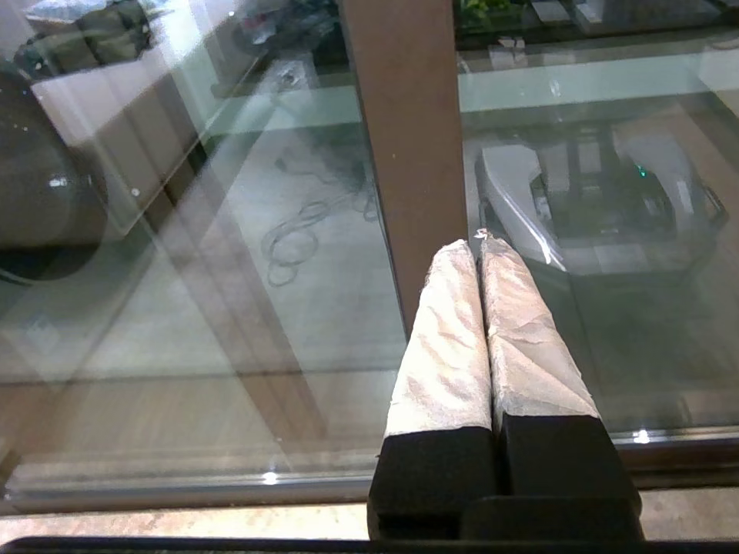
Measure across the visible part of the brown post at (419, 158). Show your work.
Actual span ≈ 8.5 cm
Endpoints: (373, 167), (462, 150)
Span in pixels = √((462 - 373)² + (167 - 150)²) = 91 px
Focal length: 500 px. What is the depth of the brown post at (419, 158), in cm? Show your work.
Distance = focal length × actual span / span in pixels = 500 × 8.5 / 91 = 46.7 cm
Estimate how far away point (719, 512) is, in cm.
94.4
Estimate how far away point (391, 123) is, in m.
0.44
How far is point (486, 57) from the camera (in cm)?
44.0
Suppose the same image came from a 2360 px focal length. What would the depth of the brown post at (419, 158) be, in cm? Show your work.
Distance = focal length × actual span / span in pixels = 2360 × 8.5 / 91 = 220.4 cm
